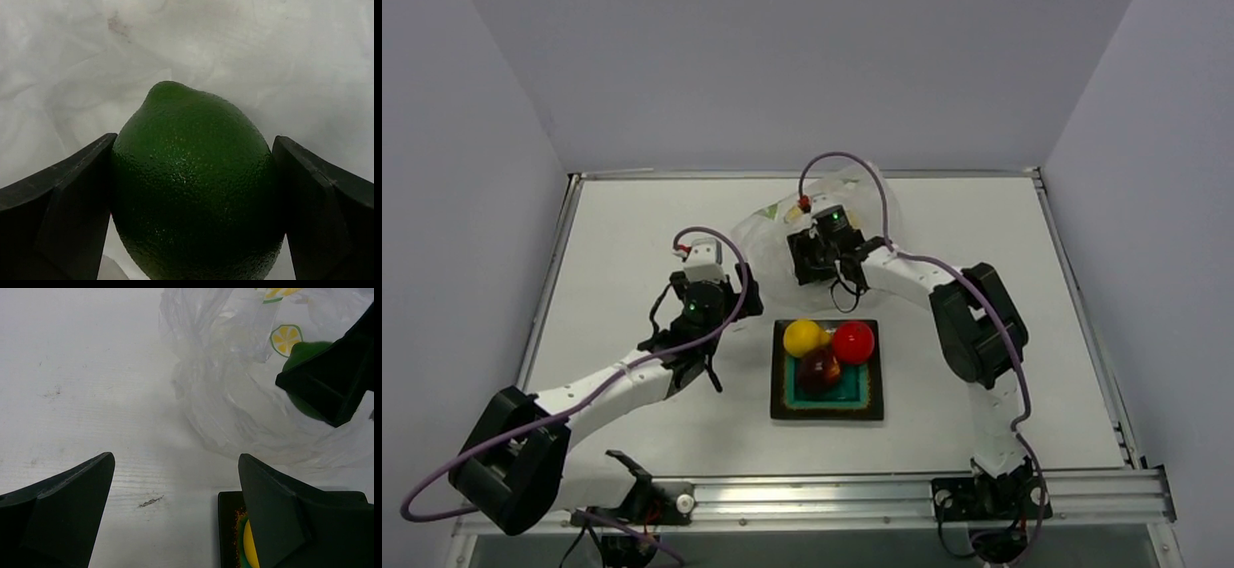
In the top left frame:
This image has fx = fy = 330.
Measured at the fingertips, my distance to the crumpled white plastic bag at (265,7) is 8.1 centimetres.
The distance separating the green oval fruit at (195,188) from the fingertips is 5.1 centimetres.
